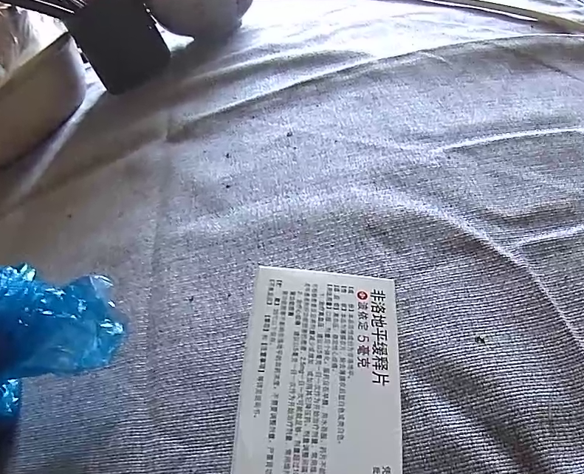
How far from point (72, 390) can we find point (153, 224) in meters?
0.10

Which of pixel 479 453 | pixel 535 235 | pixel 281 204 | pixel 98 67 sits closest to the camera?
pixel 479 453

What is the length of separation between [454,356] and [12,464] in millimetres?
190

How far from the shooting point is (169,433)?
14.6cm

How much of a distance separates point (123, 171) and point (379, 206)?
0.18m

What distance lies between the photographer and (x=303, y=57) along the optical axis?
334 millimetres

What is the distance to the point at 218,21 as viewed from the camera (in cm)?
42.7

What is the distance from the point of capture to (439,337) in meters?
0.14

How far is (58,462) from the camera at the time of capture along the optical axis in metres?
0.15

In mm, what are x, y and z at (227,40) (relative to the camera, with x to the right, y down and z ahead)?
(-63, -200, 422)

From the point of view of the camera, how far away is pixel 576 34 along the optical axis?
0.29 meters

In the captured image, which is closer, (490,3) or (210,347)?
(210,347)

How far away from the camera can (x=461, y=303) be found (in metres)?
0.15

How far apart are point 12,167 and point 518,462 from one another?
0.47 meters

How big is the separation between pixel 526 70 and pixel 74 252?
29.8 centimetres

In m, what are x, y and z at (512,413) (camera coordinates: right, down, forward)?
(0.068, 0.050, 0.118)

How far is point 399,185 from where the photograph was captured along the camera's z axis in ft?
0.66

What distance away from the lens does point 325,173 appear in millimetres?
221

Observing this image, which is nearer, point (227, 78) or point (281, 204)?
point (281, 204)

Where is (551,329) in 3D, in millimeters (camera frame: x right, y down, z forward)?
(88, 26, 134)

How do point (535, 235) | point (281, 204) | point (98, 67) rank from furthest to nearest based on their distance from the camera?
point (98, 67)
point (281, 204)
point (535, 235)

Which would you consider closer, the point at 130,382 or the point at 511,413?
the point at 511,413

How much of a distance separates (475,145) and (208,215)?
0.441 ft
